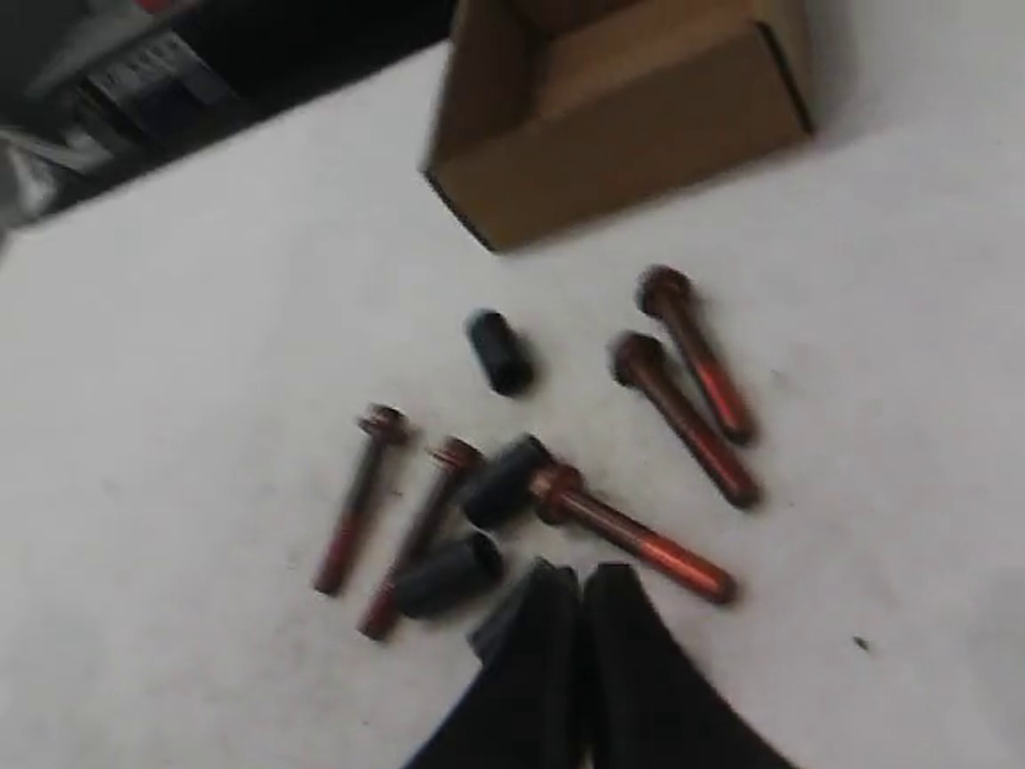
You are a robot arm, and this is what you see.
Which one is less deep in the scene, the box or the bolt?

bolt

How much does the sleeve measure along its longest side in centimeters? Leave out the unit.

3.9

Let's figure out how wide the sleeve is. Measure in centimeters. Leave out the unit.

2.0

